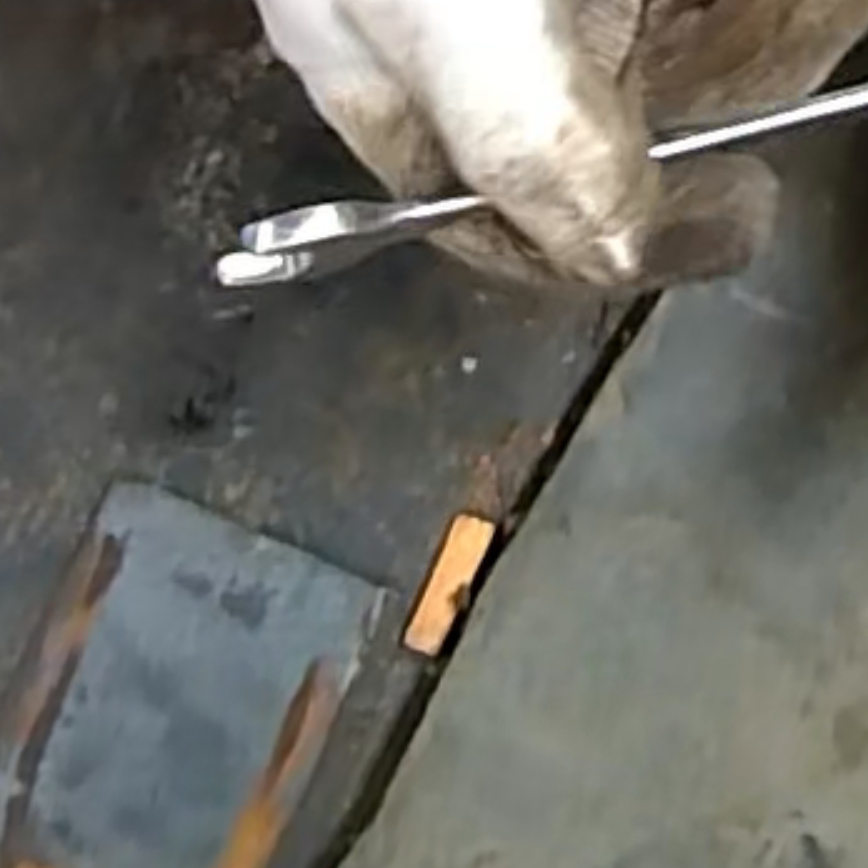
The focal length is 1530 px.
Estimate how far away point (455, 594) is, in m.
0.357
